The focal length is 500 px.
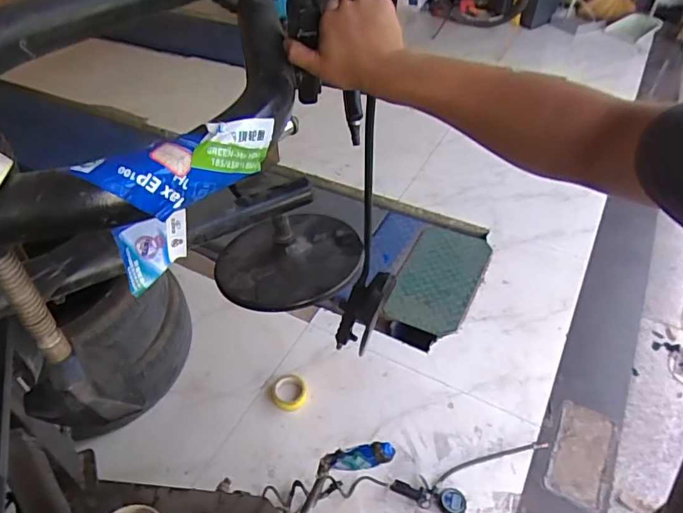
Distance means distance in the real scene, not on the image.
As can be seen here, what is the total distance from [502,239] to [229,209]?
1559mm

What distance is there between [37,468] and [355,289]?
0.629 meters

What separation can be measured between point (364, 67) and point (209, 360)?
48.66 inches

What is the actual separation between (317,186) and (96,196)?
1.783 metres

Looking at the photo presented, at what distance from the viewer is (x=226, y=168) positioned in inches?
17.56

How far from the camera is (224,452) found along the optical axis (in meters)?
1.321

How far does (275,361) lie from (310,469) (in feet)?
1.237

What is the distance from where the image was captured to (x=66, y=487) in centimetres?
91.0

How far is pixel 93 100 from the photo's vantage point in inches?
94.28

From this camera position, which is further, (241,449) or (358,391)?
(358,391)

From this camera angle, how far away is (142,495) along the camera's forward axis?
997mm

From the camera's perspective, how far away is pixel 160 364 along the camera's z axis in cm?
137.2

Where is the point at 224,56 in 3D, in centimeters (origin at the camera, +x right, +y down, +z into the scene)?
(-62.8, -106.0, 260.7)

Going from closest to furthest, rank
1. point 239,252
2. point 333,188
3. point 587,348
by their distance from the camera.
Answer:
point 239,252, point 587,348, point 333,188

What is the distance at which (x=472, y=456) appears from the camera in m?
1.395

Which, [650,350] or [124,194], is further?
[650,350]

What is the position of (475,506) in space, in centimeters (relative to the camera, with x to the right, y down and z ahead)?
(33.1, 63.0, 130.2)

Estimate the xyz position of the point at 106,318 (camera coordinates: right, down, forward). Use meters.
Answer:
(-0.575, 0.150, 1.167)

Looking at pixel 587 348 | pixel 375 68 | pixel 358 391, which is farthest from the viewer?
pixel 587 348

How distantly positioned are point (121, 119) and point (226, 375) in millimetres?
1622

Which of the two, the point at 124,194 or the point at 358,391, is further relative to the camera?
the point at 358,391

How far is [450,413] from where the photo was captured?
4.856ft

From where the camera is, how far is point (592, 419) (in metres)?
1.471
